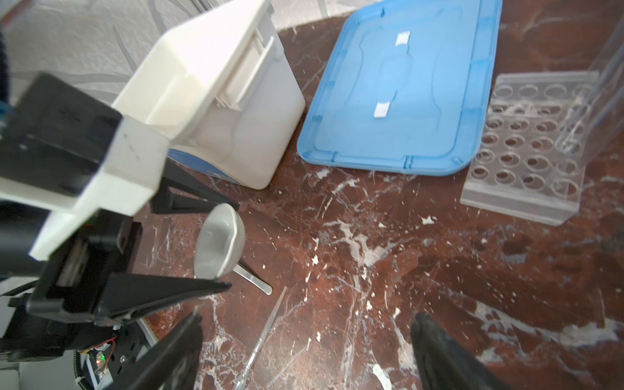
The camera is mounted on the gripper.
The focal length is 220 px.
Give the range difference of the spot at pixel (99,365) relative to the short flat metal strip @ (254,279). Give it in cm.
8.4 centimetres
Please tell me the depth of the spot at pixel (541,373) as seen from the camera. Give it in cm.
17.0 centimetres
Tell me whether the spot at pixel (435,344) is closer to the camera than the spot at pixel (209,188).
yes
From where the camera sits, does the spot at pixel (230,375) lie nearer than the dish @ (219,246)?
no
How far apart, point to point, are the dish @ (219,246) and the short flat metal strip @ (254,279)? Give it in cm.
14.8 centimetres
